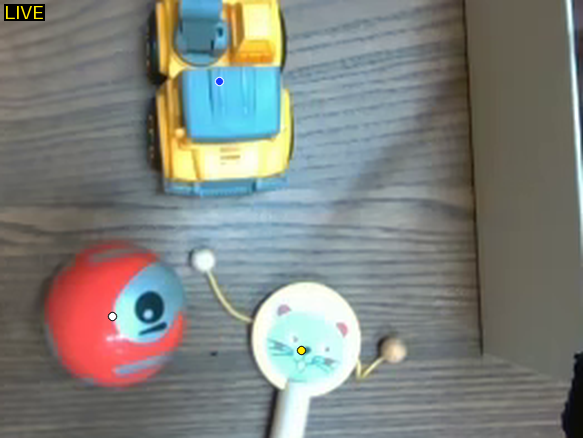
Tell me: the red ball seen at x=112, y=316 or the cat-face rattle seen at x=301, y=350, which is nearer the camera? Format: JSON {"answer": "red ball"}
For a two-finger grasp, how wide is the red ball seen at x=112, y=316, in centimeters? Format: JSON {"answer_cm": 5.5}
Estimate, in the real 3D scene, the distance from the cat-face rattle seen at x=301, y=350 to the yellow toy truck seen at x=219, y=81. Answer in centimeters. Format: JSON {"answer_cm": 13.3}
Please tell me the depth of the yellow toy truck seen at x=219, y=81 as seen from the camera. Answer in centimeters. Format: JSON {"answer_cm": 28.4}
